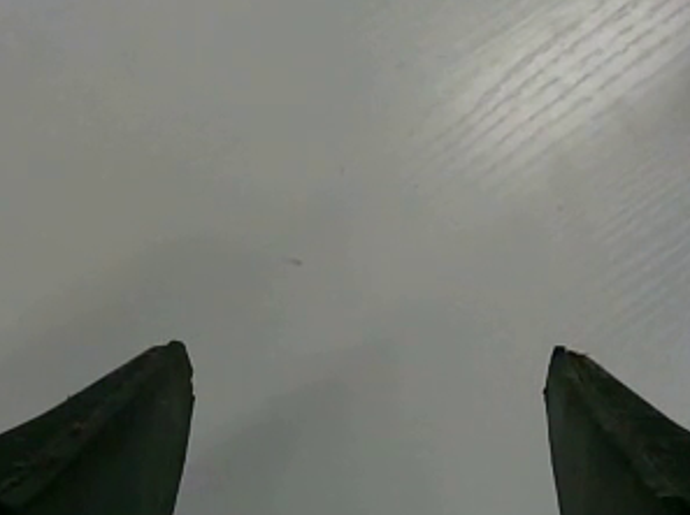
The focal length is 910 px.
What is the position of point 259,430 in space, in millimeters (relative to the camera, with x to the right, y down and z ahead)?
(-28, 57, 302)

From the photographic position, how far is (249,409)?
0.302 meters

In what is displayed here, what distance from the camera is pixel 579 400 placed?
120 millimetres

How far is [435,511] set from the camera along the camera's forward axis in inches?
11.87

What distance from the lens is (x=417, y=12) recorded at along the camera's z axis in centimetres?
29.0

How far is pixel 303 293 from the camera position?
0.979 feet

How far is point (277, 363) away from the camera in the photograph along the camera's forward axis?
0.300 m

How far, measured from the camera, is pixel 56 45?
296mm

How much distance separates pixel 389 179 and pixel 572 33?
0.248ft

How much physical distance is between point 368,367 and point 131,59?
12.5 centimetres

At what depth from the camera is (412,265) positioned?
0.296 meters

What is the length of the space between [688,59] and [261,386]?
175 millimetres

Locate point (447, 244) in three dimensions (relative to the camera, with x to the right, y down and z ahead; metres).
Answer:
(0.033, -0.004, 0.295)

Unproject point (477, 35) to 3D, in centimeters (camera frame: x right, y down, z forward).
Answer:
(4.3, -7.1, 29.0)

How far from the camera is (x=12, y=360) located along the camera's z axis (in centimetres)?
30.4

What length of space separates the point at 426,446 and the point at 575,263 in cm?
7.8

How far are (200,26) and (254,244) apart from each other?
7.2 centimetres

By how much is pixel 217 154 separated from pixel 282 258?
40mm
